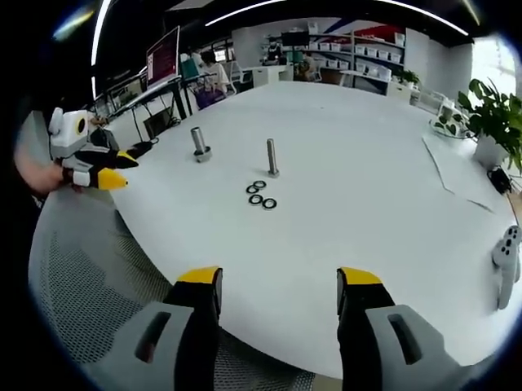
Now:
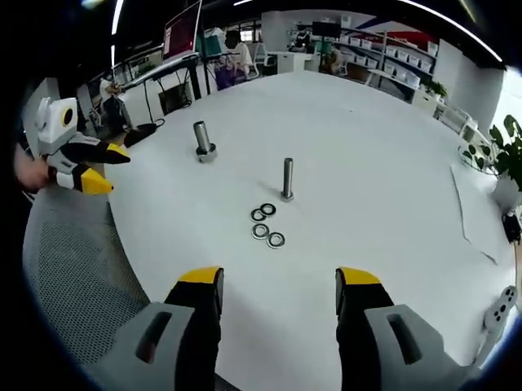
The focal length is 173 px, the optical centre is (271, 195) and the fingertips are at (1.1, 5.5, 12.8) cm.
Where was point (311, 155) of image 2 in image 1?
[295, 148]
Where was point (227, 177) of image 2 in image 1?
[222, 168]
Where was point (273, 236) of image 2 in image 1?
[267, 201]
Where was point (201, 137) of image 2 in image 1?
[198, 140]
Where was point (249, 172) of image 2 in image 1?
[241, 162]
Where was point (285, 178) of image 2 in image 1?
[270, 157]
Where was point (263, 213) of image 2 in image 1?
[256, 187]
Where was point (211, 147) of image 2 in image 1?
[206, 149]
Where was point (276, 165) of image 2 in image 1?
[261, 152]
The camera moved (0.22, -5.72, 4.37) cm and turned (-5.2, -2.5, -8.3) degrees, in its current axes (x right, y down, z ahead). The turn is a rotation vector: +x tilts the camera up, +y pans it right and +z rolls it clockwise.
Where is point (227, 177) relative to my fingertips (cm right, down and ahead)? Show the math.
Same point in image 1: (222, 168)
Lens distortion: small
Corrected for the turn = (222, 168) rotated by (5.2, 2.5, 8.3) degrees = (235, 146)
Parallax in y = 146 - 177 = -31 px
Pixels from centre = 146 - 195 = -49 px
Depth = (focal length · move down - pixels from centre · move ahead) / parallax = (173 · (-5.72) - (-49) · 4.37) / (-31) = (-989.56 - (-214.13)) / (-31) = -775.43 / (-31) = 25.0 cm
Right of the camera ≈ -6.6 cm
Down from the camera ≈ -2.7 cm
From the fingertips = (right, down, depth) - fingertips = (-6.6, -2.7, 25.0) - (1.1, 5.5, 12.8) = (-7.7, -8.2, 12.2) cm
Between the fingers? no
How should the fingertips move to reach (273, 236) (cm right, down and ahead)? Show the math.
Same point in image 1: (267, 201)
Lens distortion: small
Corrected for the turn = (267, 201) rotated by (5.2, 2.5, 8.3) degrees = (275, 185)
Parallax in y = 185 - 236 = -51 px
Pixels from centre = 185 - 195 = -10 px
Depth = (focal length · move down - pixels from centre · move ahead) / parallax = (173 · (-5.72) - (-10) · 4.37) / (-51) = (-989.56 - (-43.7)) / (-51) = -945.86 / (-51) = 18.5 cm
Right of the camera = (x - centre x) · depth / focal length = (273 - 271) · 18.5 / 173 = 0.2 cm
Down from the camera = (y - centre y) · depth / focal length = (236 - 195) · 18.5 / 173 = 4.4 cm
From the fingertips = (right, down, depth) - fingertips = (0.2, 4.4, 18.5) - (1.1, 5.5, 12.8) = (-0.9, -1.1, 5.7) cm
Between the fingers? no
